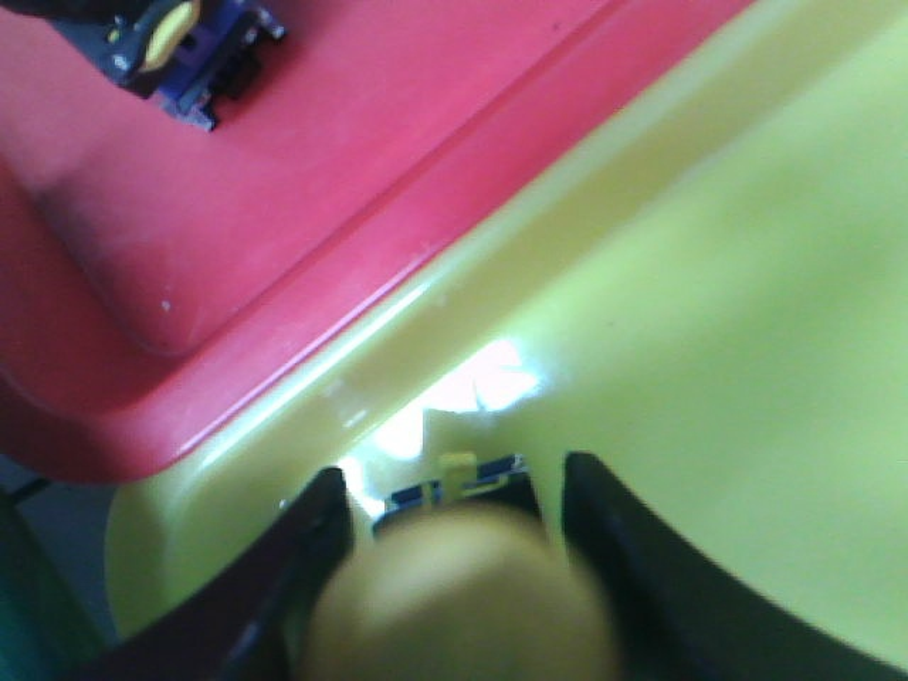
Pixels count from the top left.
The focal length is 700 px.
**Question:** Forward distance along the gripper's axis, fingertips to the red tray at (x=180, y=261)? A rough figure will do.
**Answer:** 3 in more.

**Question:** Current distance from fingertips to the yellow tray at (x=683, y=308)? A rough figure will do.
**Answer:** The fingertips are 3 in from the yellow tray at (x=683, y=308).

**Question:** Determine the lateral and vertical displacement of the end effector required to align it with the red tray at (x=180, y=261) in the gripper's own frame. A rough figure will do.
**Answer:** It needs 3 in left and 1 in up.

